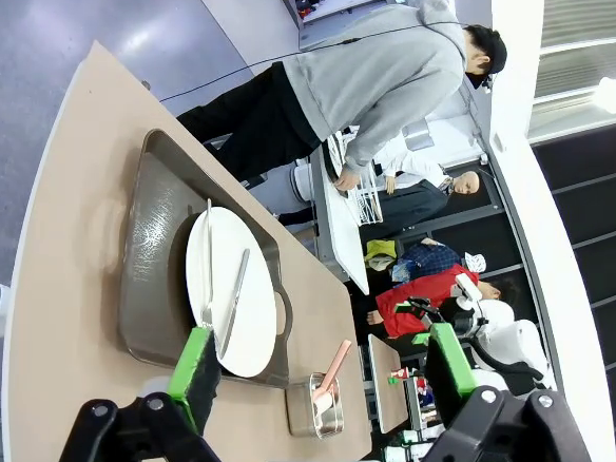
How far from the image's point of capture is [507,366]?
0.756 m

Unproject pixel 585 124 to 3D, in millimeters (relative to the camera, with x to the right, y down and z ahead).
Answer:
(3191, -1220, 3467)

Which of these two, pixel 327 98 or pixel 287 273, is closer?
pixel 287 273

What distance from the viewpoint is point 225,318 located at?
52.5cm

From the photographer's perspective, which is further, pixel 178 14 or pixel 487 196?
pixel 487 196

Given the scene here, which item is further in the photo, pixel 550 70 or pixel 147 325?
pixel 550 70

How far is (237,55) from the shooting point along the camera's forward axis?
9.907 ft

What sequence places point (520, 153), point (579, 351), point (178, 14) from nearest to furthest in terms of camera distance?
point (178, 14), point (579, 351), point (520, 153)

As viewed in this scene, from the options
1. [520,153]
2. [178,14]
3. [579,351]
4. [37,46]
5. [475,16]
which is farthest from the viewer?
[520,153]

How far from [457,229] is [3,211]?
4008 millimetres

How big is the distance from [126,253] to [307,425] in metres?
0.442

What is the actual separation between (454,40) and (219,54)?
6.863ft

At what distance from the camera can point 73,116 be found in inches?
13.40

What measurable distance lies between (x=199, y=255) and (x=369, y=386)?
6.225ft

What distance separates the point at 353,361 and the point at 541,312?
3.046m

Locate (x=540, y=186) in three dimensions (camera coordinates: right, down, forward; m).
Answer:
(2.527, -0.486, 3.620)

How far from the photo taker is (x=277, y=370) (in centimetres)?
63.6

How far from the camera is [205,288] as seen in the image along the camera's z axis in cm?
48.9

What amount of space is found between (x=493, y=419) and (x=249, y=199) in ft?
2.237

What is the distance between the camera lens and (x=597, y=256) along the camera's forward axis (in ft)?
10.163

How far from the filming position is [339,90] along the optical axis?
1159 mm

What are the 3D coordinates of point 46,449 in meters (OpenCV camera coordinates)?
(-0.207, 0.172, 0.215)

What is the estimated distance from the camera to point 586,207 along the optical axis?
3.297 meters
